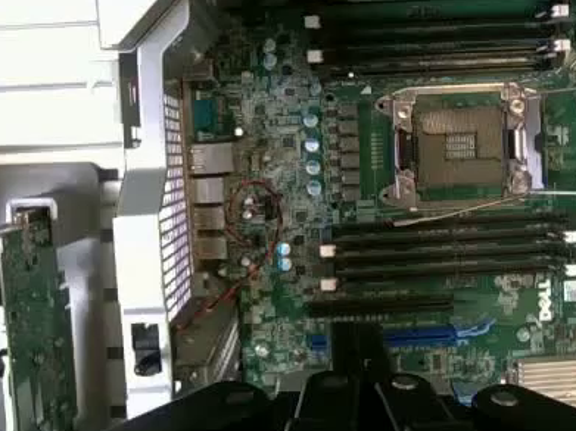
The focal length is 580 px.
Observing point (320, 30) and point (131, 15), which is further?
point (320, 30)

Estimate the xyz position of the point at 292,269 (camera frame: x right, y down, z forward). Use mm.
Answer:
(3, 34, 366)

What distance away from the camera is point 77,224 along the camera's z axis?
0.37 m

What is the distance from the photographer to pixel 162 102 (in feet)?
0.73

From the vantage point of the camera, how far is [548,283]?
1.185 feet

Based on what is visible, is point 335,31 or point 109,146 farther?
point 109,146

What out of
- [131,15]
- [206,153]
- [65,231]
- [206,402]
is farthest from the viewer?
[65,231]

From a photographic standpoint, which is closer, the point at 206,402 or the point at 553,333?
the point at 206,402

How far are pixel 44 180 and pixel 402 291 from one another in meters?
0.24

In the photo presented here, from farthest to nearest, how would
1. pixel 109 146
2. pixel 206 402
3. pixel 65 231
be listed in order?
1. pixel 109 146
2. pixel 65 231
3. pixel 206 402

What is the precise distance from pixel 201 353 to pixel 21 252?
120mm

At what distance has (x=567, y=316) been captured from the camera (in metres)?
0.36

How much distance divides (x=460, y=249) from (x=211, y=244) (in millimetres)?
153

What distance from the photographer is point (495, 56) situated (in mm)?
346

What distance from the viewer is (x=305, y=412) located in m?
0.10

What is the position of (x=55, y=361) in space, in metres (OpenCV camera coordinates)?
(-0.137, 0.086, 0.353)

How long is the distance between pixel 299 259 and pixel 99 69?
17.9 cm

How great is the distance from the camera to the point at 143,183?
22.1 centimetres

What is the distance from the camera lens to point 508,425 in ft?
0.32

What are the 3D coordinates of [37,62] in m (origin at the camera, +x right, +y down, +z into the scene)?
(-0.163, -0.100, 0.378)

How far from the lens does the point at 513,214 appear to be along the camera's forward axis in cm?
35.6

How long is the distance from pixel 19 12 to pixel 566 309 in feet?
1.31

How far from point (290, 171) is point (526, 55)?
16.2cm
